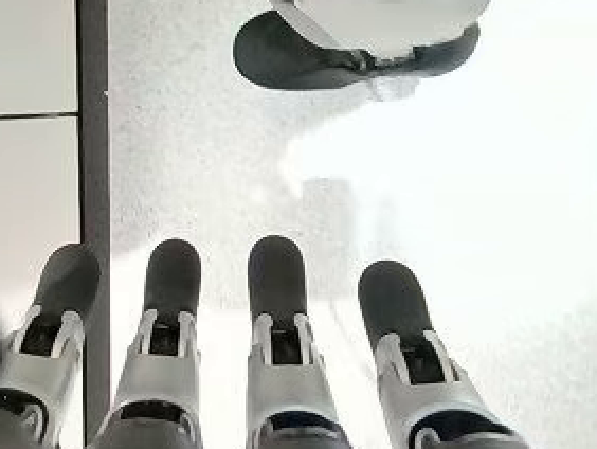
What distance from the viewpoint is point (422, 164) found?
566 millimetres

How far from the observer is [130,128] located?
0.578 metres

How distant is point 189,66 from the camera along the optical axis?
573mm

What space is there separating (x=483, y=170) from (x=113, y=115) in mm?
312

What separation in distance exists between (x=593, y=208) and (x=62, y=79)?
0.423 meters

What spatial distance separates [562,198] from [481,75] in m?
0.112

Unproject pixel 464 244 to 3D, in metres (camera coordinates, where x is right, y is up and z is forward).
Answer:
(0.130, -0.017, 0.570)

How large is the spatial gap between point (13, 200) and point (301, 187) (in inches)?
9.38

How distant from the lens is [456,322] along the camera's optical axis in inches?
22.72

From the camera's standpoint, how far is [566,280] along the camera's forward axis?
567mm

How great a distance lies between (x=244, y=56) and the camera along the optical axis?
53.9cm

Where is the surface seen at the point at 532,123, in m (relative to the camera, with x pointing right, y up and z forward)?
(0.173, 0.076, 0.555)

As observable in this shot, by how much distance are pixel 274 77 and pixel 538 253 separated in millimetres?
248

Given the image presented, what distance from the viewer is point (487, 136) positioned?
0.559m

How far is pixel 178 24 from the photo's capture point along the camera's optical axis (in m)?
0.570

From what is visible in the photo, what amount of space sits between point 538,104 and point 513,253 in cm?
11.5

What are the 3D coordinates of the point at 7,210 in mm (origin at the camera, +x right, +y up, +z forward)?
(-217, 11, 469)

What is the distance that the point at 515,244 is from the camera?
567 millimetres
